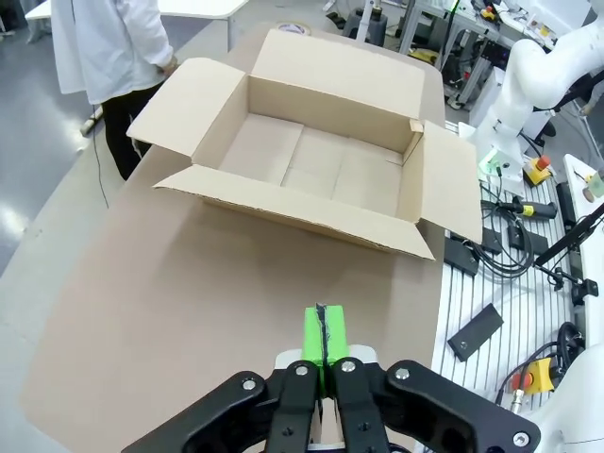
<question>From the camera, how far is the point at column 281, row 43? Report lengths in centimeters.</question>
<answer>58.2 centimeters</answer>
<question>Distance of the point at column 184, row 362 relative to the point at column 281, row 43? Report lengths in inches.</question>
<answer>23.0 inches</answer>
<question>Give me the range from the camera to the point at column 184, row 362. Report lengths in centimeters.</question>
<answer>44.3 centimeters</answer>
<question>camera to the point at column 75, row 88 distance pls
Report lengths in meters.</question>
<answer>0.858 meters</answer>
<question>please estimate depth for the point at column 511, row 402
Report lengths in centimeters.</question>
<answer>58.3 centimeters</answer>
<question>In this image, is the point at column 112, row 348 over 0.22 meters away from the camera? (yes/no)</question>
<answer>yes</answer>
